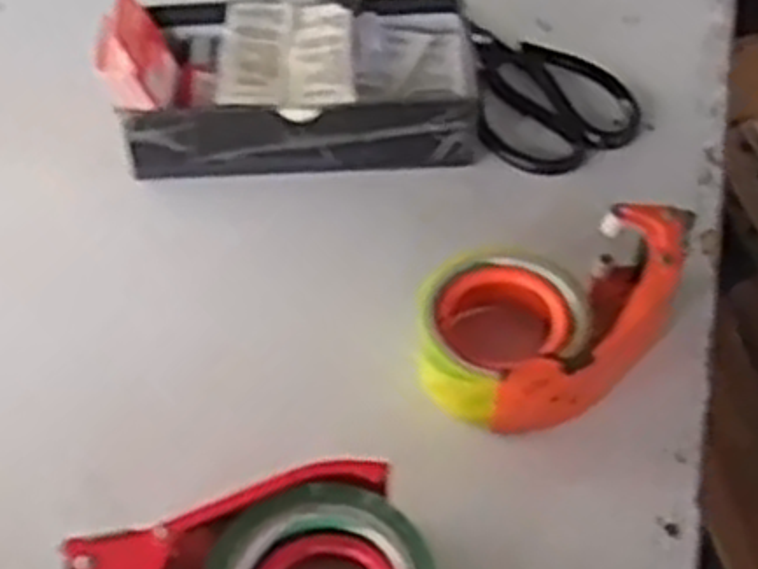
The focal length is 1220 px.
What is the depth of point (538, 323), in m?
0.621
